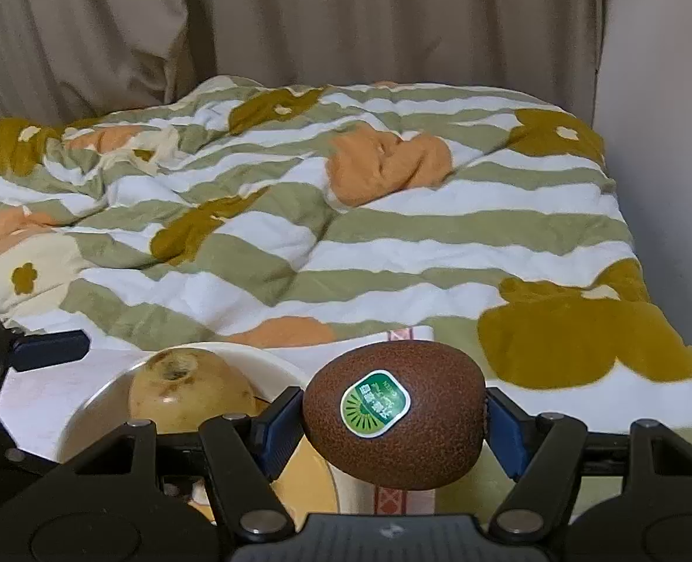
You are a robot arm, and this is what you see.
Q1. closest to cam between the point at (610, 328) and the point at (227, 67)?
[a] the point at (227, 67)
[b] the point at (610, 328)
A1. b

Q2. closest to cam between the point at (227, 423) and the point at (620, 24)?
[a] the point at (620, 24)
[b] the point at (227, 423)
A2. b

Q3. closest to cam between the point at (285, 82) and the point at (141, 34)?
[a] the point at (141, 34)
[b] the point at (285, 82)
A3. a

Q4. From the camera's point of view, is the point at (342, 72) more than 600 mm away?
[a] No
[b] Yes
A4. b

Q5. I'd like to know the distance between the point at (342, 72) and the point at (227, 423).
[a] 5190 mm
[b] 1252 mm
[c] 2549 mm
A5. b

